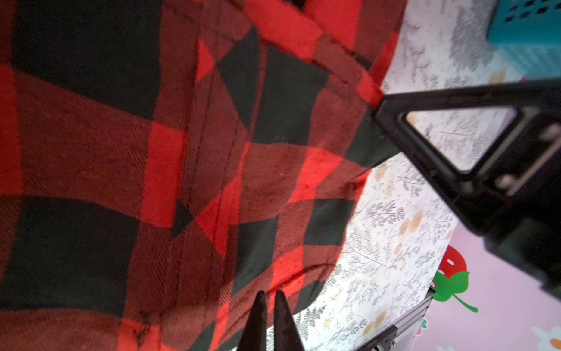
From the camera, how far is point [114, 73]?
6.4 centimeters
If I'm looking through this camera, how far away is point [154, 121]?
7.2 centimeters
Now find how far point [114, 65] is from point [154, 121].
1.8 centimeters
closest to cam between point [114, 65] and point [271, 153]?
point [114, 65]
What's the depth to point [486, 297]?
48.4 centimeters
